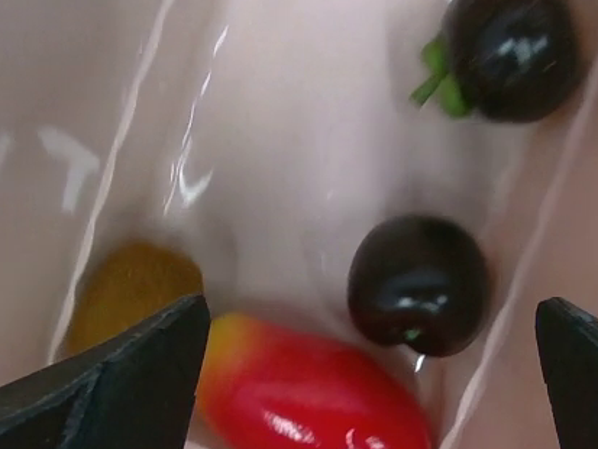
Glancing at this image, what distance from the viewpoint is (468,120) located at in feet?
0.90

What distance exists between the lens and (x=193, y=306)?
5.74 inches

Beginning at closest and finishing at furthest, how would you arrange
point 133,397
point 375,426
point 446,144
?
1. point 133,397
2. point 375,426
3. point 446,144

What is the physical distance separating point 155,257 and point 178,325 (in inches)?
5.47

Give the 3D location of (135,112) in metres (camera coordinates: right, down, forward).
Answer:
(-0.067, -0.046, 0.244)

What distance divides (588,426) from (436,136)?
7.46 inches

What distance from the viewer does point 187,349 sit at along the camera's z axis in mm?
139

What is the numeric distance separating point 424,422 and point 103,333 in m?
0.14

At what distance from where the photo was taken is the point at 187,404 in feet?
0.45

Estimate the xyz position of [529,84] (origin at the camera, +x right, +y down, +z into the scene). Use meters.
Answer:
(0.092, -0.056, 0.217)

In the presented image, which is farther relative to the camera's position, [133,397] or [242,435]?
[242,435]

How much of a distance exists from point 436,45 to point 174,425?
0.21m

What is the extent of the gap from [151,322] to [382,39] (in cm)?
19.9

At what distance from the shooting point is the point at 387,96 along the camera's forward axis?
0.28m

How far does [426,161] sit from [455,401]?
0.12m

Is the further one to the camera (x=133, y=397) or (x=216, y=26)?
(x=216, y=26)

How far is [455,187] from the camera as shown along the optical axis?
0.28 m

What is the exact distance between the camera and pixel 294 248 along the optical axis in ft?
0.94

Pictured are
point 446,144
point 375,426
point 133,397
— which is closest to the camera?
point 133,397

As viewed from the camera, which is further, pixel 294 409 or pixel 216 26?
pixel 216 26

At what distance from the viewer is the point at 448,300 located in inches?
8.60

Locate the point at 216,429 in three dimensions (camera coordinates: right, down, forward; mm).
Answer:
(-35, 87, 244)

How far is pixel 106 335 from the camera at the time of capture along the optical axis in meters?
0.25
